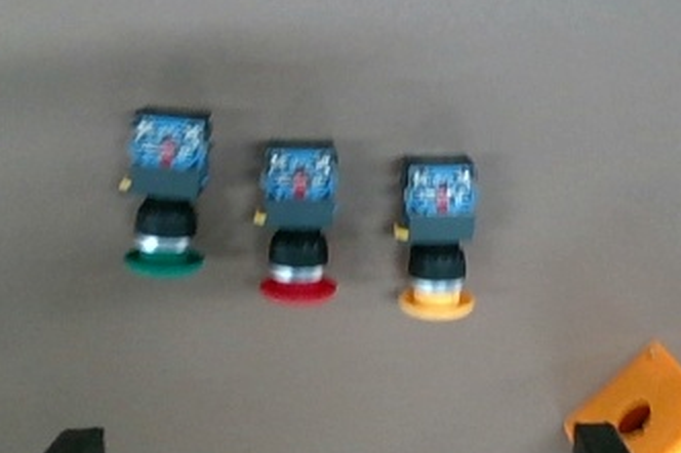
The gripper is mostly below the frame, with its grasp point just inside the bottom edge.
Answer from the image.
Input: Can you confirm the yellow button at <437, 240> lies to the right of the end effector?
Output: yes
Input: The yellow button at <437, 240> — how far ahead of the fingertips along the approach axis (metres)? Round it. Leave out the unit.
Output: 0.22
